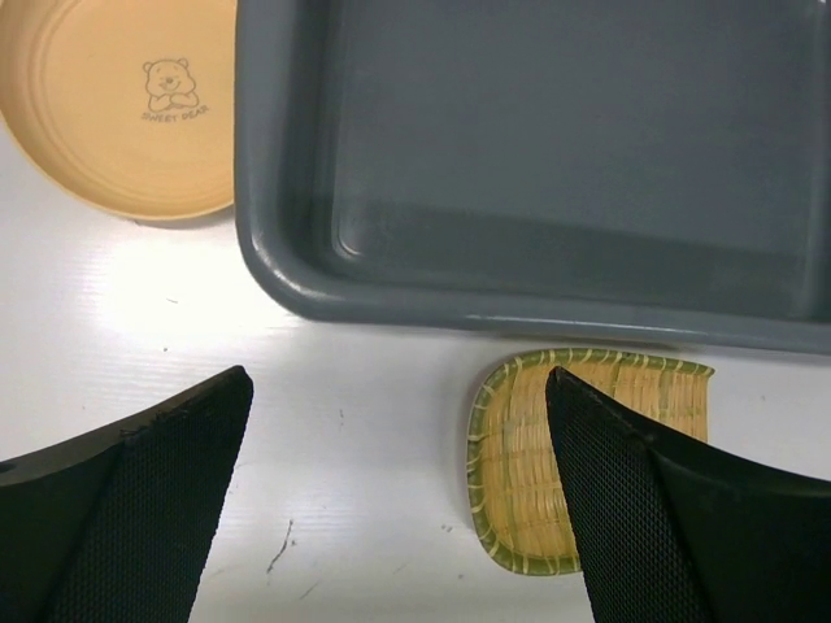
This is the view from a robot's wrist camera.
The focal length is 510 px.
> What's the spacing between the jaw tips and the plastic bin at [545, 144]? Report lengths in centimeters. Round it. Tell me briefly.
32 centimeters in a straight line.
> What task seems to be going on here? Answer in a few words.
Possibly picking up a woven basket
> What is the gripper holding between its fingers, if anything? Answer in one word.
Nothing
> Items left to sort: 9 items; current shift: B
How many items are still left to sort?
There are 9 items left to sort.
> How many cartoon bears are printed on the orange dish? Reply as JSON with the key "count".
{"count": 1}
